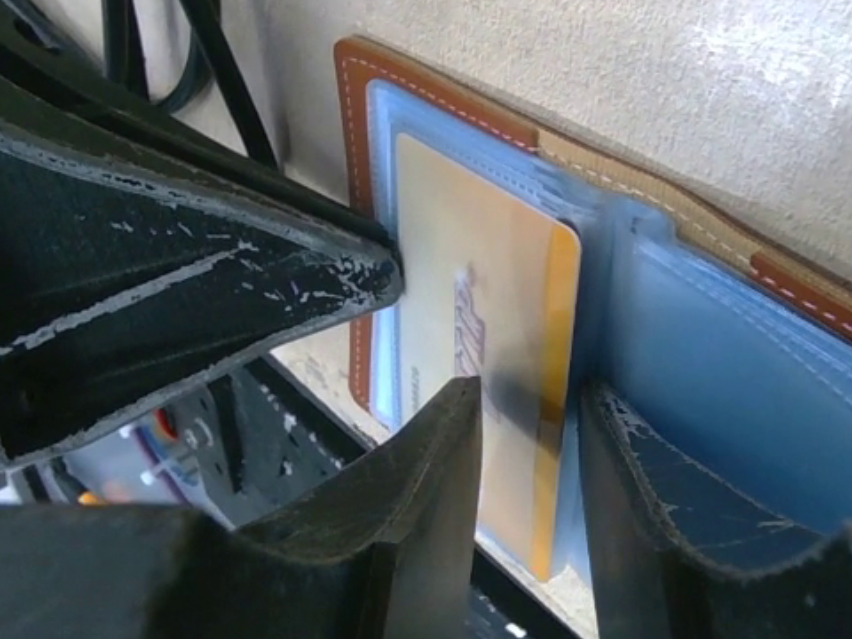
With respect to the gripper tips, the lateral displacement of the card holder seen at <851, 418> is 0.046m to the right.
